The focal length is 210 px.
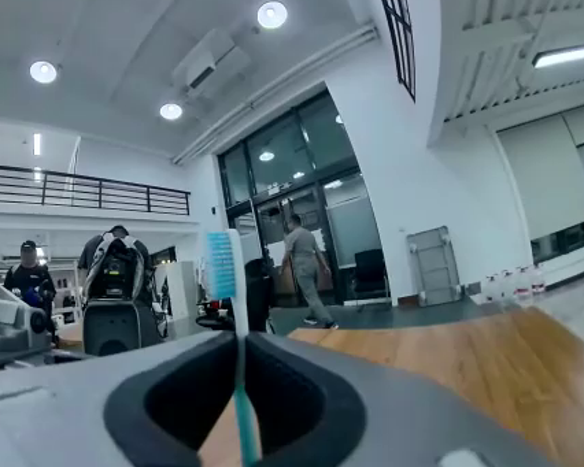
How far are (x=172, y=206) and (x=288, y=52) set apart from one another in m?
5.161

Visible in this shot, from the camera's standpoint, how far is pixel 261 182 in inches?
205.20

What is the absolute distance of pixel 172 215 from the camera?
196.52 inches

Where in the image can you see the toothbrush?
(222, 269)

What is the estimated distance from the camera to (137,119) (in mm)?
4501

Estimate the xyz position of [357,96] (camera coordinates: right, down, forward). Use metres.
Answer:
(1.387, -2.652, 3.691)

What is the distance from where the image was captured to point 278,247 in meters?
4.869

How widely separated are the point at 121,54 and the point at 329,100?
4.897 m

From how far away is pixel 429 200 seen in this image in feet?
10.459

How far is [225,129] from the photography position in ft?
16.476

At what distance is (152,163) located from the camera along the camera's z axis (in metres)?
5.065

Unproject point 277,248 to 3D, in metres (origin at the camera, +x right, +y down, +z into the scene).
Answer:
(-0.332, 0.358, 4.892)

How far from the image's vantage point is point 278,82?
4027 millimetres

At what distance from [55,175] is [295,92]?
584.8 cm

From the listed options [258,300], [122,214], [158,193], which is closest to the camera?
[258,300]

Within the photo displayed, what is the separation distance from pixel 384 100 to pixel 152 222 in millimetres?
5875

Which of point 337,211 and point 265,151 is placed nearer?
point 337,211

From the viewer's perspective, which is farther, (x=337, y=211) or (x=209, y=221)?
(x=209, y=221)
